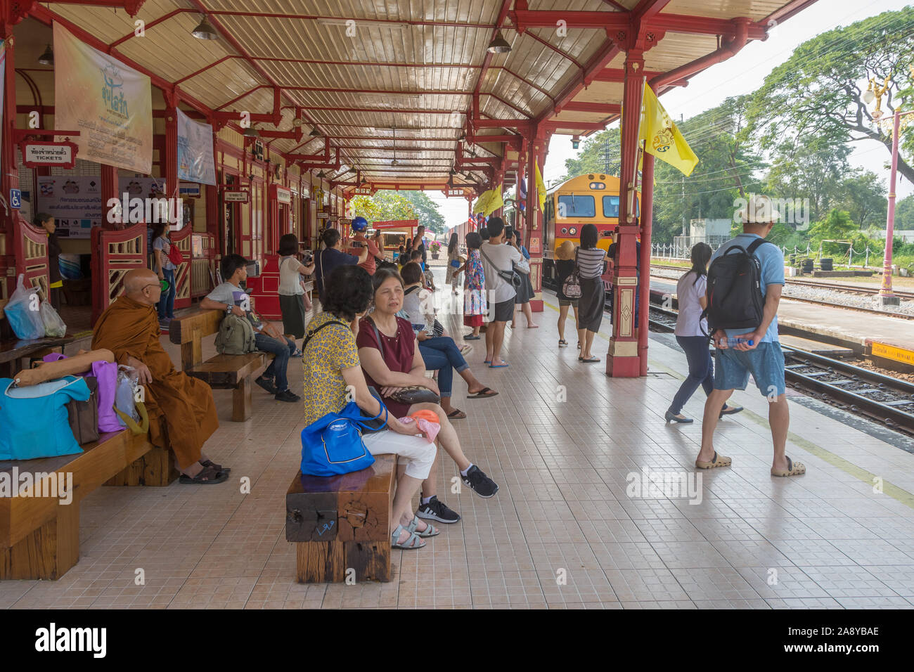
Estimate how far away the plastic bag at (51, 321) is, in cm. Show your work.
Edge pixels: (45, 300), (52, 337)
Real span ~ 30.3 cm
Span in pixels = sqrt((52 - 45)**2 + (337 - 300)**2) = 38 px
Focal length ~ 730 px
Distance from the camera = focal length * real span / span in pixels = 730 * 30.3 / 38 = 582.1 cm
